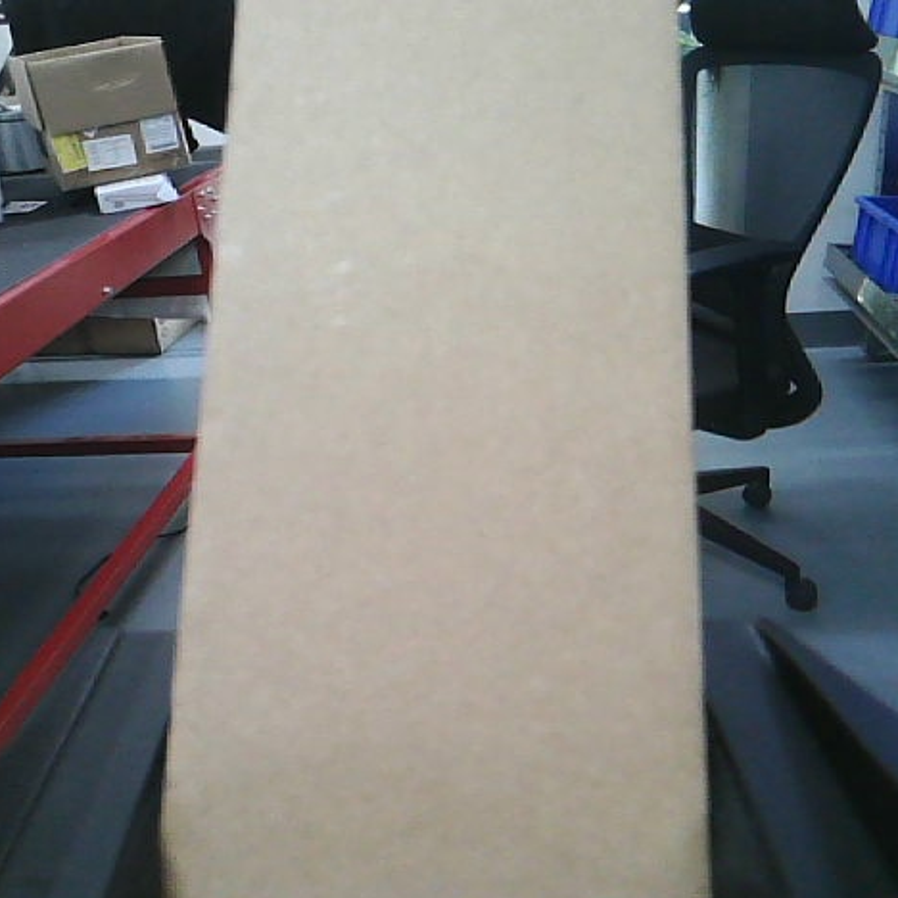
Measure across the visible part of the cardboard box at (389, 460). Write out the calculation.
True span ≈ 4.4 cm
Opposite edges: (198, 460), (691, 460)
Span in the image = 691 − 198 = 493 px
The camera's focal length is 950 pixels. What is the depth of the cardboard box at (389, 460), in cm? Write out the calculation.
Distance = focal length × true span ÷ span in the image = 950 × 4.4 ÷ 493 = 8.5 cm
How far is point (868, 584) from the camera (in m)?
1.824
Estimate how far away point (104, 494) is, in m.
2.402
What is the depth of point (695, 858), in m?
0.080
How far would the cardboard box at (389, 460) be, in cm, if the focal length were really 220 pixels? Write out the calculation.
Distance = focal length × true span ÷ span in the image = 220 × 4.4 ÷ 493 = 2.0 cm
